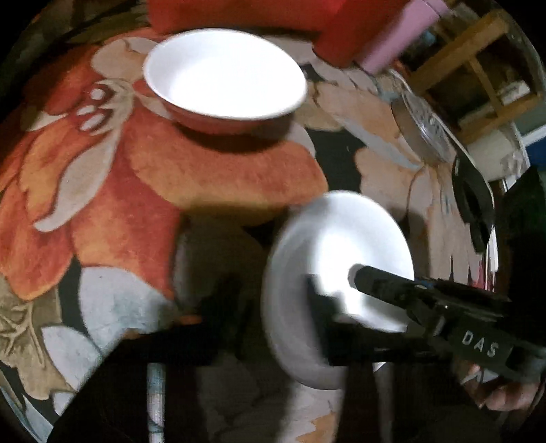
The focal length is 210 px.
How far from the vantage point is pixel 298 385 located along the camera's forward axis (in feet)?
0.400

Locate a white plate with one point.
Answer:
[338, 238]

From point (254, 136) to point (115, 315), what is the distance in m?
0.161

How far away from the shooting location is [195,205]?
0.129 m

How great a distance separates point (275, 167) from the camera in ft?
0.515

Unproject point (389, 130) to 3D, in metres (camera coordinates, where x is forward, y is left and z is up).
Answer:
(0.241, -0.160, 0.126)

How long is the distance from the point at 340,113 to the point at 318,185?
107mm

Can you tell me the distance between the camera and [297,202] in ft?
0.515

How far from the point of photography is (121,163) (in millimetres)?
114

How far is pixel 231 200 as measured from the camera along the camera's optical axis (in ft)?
0.454

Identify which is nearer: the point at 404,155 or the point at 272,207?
the point at 272,207

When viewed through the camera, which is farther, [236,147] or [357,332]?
[236,147]

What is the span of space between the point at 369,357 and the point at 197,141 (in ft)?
0.522

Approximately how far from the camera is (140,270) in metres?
0.106

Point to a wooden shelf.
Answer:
(479, 66)

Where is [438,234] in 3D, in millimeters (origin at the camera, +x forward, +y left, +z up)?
(234, -237, -17)

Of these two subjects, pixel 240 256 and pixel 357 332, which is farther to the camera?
pixel 240 256

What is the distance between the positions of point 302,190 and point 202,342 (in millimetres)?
127

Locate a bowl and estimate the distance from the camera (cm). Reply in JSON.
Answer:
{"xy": [221, 73], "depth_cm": 13.7}

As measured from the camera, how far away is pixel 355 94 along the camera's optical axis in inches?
9.25
